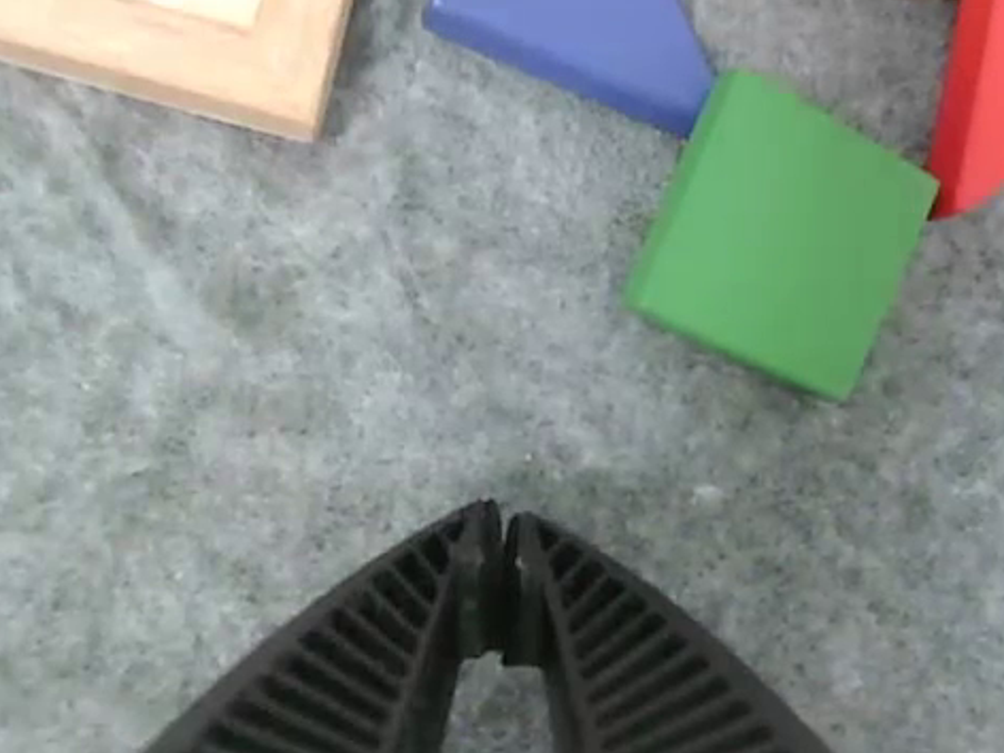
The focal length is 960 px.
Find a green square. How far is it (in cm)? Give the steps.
Position in the image: (781, 243)
Opposite edges: (729, 355), (835, 121)
Apparent size = √((835 - 729)² + (355 - 121)²) = 257 px
Real size ≈ 3.4 cm
Depth = focal length × real size / apparent size = 960 × 3.4 / 257 = 12.7 cm
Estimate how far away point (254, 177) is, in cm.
13.1
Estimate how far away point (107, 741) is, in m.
0.12
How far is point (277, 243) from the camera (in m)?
0.13
